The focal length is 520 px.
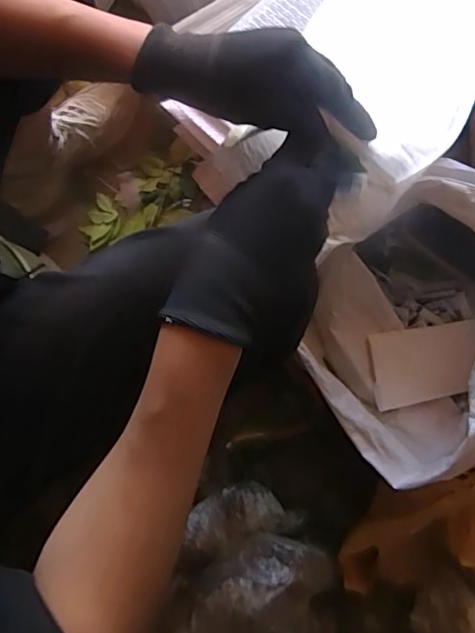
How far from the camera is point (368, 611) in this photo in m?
0.764

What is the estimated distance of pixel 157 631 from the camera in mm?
629

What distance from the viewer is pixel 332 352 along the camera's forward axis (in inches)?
23.43

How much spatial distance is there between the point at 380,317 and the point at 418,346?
5.5 centimetres

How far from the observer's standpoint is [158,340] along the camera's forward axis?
0.335 metres

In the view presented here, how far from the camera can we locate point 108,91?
0.789 metres

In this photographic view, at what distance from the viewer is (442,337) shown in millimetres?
610

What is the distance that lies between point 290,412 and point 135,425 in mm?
447

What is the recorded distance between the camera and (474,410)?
0.514m

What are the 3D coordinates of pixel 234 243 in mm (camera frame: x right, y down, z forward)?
(0, -49, 328)

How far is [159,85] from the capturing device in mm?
340

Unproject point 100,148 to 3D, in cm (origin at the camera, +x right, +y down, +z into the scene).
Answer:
(-21.0, -26.8, 79.5)

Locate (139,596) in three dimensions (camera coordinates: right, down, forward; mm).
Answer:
(-49, 141, 341)

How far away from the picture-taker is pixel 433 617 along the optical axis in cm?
68.8
